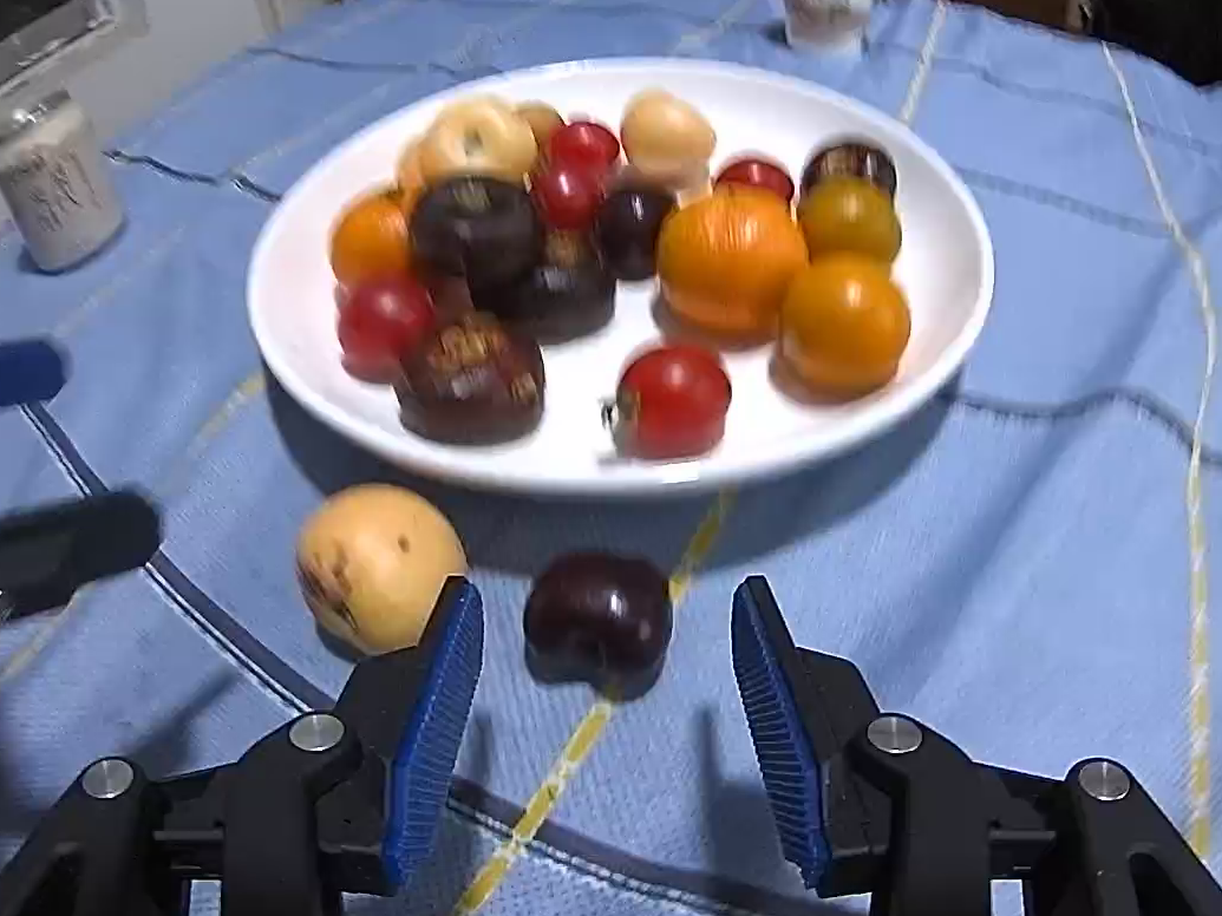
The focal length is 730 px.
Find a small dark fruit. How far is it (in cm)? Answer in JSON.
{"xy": [471, 383], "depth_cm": 19.0}
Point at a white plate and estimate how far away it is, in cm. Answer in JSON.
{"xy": [759, 111], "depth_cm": 31.0}
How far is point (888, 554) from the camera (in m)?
0.180
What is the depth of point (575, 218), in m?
0.252
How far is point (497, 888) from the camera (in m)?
0.130
